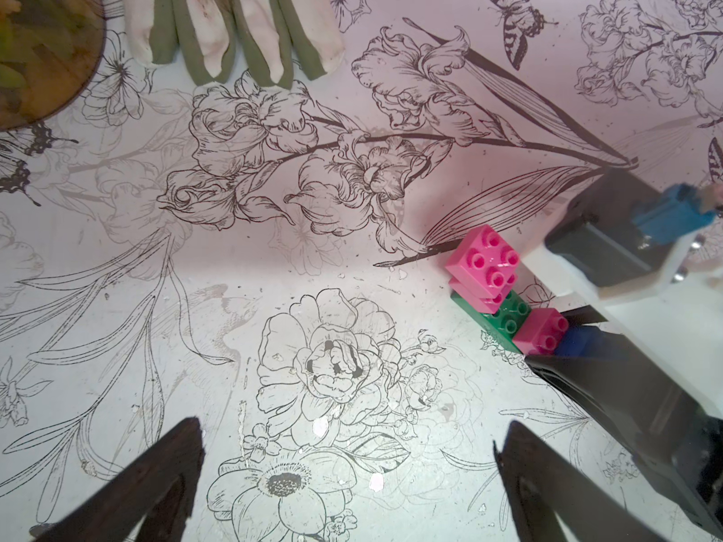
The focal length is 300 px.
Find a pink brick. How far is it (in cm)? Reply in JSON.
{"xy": [537, 337], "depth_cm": 20.6}
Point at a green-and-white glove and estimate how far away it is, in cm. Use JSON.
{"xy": [263, 30], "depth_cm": 21.5}
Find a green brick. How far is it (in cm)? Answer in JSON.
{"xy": [504, 322], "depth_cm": 22.2}
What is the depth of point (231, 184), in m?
0.218
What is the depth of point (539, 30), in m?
0.277
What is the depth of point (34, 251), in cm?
19.4
